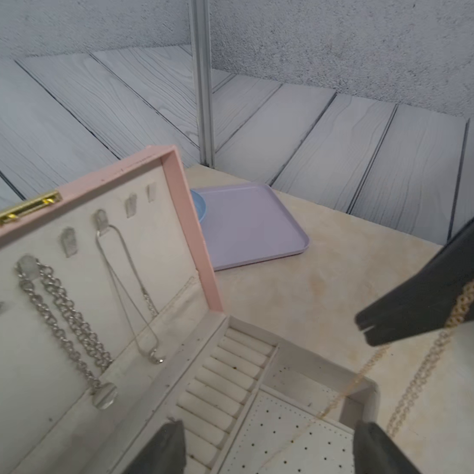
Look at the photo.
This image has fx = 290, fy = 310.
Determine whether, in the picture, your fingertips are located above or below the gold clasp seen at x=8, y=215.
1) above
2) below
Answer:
2)
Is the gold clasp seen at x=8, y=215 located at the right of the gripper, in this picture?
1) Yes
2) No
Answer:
2)
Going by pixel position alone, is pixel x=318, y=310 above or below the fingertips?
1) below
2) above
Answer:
2)
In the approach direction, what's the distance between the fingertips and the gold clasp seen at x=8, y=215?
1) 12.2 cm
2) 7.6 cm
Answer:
2)
